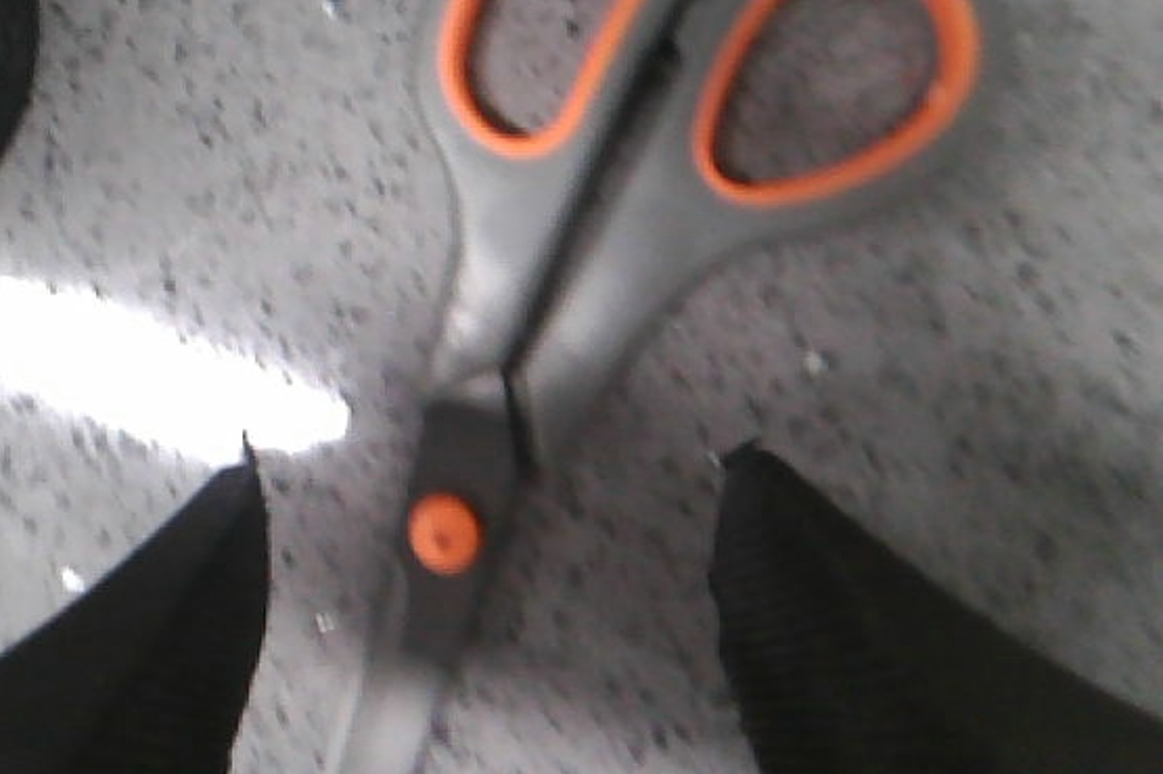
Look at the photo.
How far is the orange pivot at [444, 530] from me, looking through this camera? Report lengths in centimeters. The orange pivot at [444, 530] has a depth from the camera of 14.7cm.
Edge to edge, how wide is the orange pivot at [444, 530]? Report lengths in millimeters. The orange pivot at [444, 530] is roughly 11mm across.
